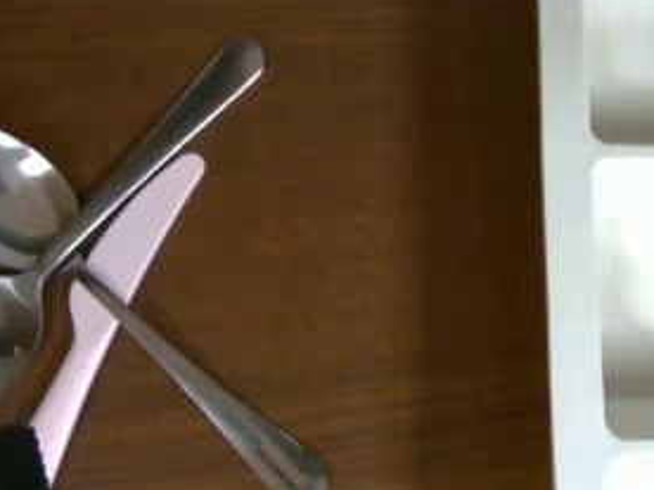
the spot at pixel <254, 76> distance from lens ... 32 cm
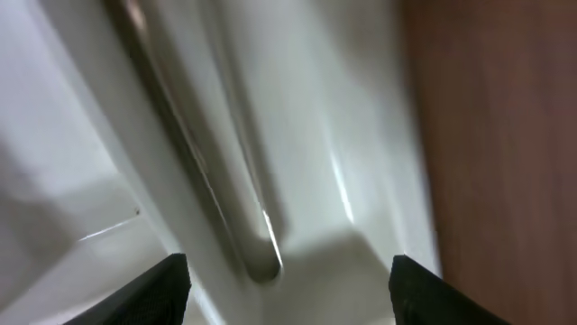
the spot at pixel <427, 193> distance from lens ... 19 cm
